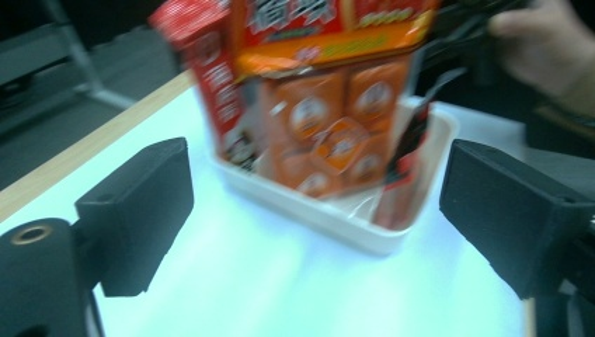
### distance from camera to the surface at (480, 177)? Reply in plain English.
Looks like 3 inches.

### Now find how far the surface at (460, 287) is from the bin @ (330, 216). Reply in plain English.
~5 inches

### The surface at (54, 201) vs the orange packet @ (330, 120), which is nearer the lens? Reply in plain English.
That's the orange packet @ (330, 120).

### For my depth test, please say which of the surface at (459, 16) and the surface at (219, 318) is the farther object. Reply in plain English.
The surface at (459, 16) is deeper.

